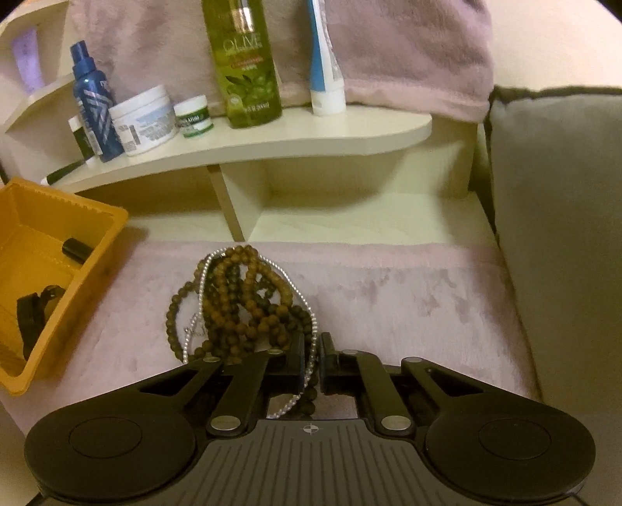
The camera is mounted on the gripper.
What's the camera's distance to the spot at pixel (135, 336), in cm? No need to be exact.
22 cm
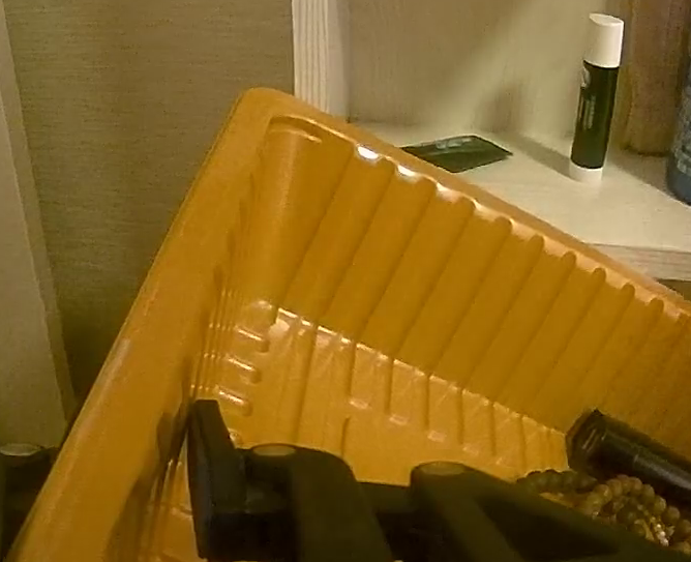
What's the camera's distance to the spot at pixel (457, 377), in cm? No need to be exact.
32 cm
